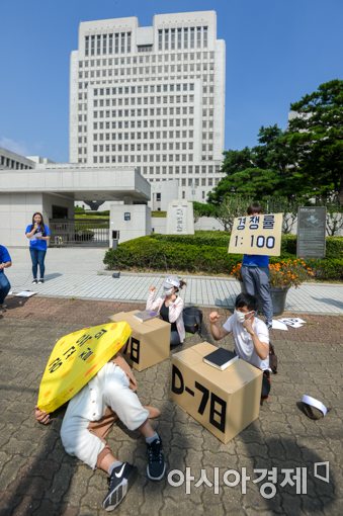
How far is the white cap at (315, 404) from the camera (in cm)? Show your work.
Endpoints: (303, 395), (325, 415)
Physical size ≈ 29.4 cm
Size in the image = √((325 − 303)² + (415 − 395)²) = 30 px
Focal length ≈ 260 px
Distance = focal length × physical size ÷ size in the image = 260 × 29.4 ÷ 30 = 254.8 cm
